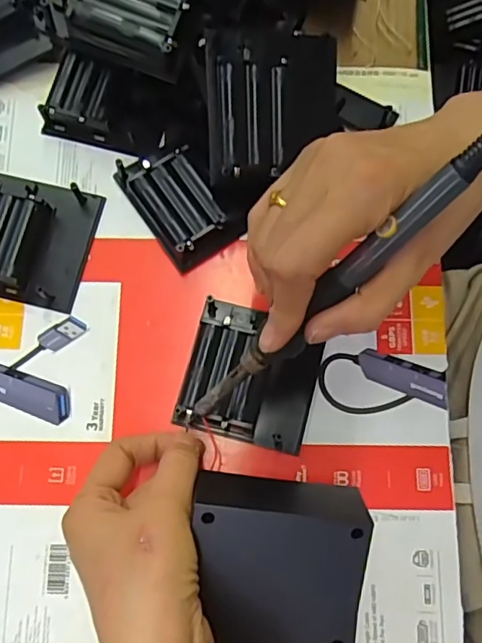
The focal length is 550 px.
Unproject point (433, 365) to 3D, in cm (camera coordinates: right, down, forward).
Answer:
(11.8, 2.7, 33.5)

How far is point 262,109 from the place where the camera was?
0.32 m

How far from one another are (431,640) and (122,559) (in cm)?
18.2

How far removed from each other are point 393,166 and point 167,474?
0.17m

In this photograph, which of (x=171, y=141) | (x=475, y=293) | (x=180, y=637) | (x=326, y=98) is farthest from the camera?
(x=475, y=293)

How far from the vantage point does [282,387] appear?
332 mm

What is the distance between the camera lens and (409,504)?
1.016ft

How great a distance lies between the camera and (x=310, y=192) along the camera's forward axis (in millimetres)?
242

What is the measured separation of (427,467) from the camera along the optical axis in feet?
1.04

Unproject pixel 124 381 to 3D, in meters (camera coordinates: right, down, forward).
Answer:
(-0.072, 0.038, 0.337)

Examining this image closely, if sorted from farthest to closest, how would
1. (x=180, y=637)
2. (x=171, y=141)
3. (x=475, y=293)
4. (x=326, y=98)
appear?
1. (x=475, y=293)
2. (x=171, y=141)
3. (x=326, y=98)
4. (x=180, y=637)

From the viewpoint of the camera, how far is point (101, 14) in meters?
0.32

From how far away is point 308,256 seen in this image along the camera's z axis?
0.23m

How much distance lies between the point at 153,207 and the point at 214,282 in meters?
0.06

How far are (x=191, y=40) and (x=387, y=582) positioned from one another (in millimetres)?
329

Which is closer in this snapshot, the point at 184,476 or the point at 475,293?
the point at 184,476

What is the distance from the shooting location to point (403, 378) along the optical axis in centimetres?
33.3

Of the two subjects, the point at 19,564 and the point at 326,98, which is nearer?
the point at 19,564

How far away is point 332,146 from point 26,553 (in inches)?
10.60

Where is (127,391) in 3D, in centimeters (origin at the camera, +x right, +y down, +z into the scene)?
(-6.9, 4.3, 33.6)

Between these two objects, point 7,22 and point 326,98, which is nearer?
point 326,98

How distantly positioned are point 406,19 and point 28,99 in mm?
264

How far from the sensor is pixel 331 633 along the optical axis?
0.25m
